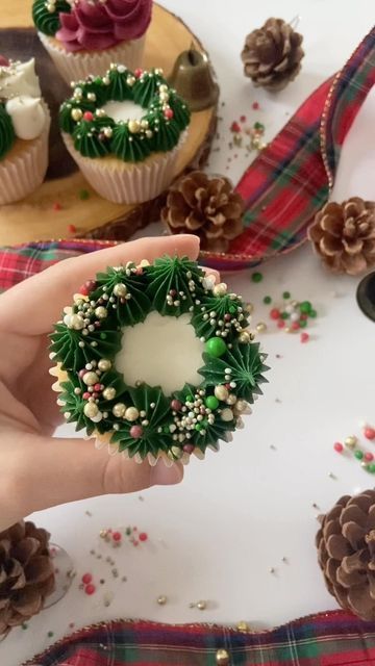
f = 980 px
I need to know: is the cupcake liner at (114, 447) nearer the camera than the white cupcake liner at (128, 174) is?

yes

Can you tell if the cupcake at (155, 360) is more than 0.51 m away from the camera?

no

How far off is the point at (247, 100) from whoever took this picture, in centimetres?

55.5 cm

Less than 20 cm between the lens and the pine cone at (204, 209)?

no

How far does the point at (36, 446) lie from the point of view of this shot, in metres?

0.374 m

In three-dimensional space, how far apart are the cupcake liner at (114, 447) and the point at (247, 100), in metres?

0.272 m

